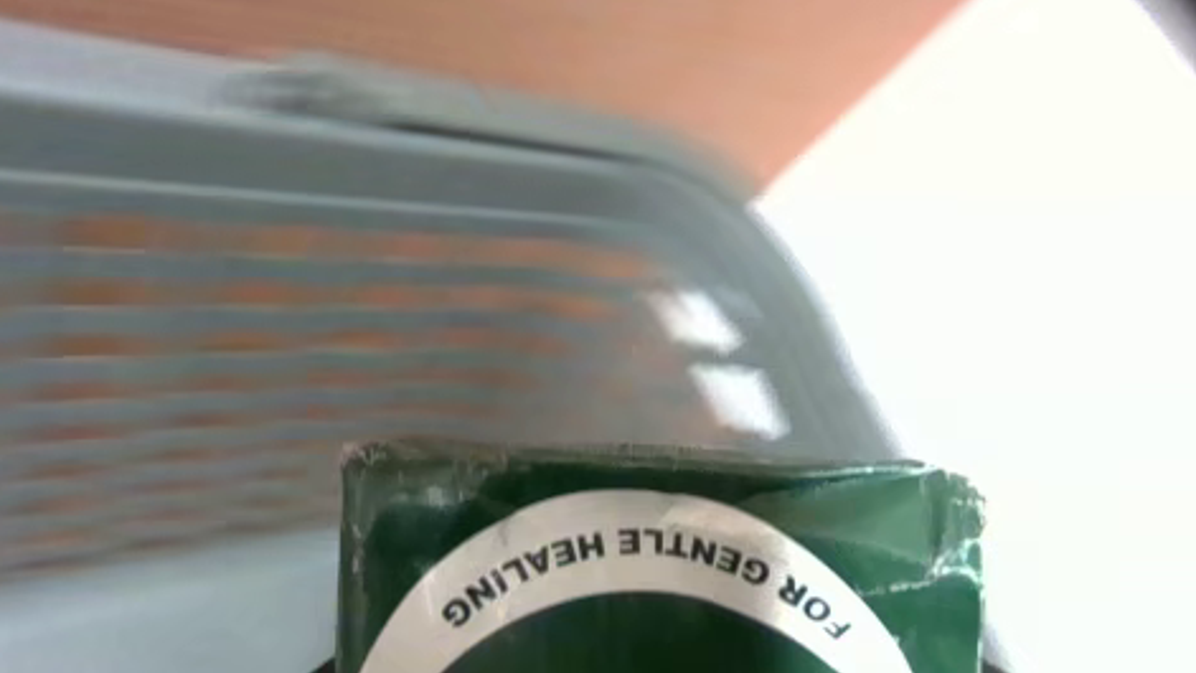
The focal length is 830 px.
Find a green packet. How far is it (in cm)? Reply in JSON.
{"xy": [658, 664], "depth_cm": 7.3}
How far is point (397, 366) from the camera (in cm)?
28.3
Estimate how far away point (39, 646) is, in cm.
30.5
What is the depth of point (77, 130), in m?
0.155
